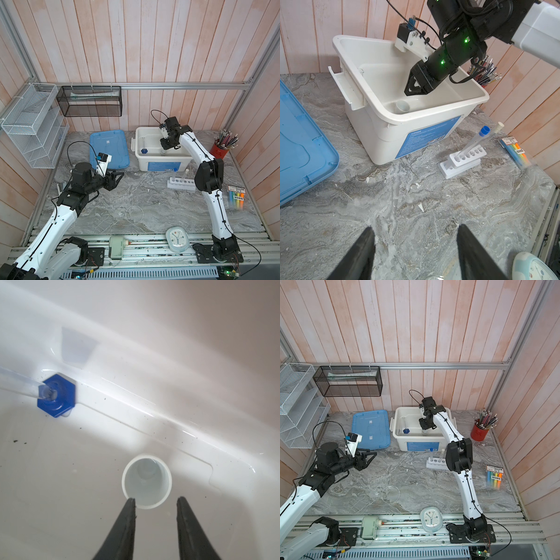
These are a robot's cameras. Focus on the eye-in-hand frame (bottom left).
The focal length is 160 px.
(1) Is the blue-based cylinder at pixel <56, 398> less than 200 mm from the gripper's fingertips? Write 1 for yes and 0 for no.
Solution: 1
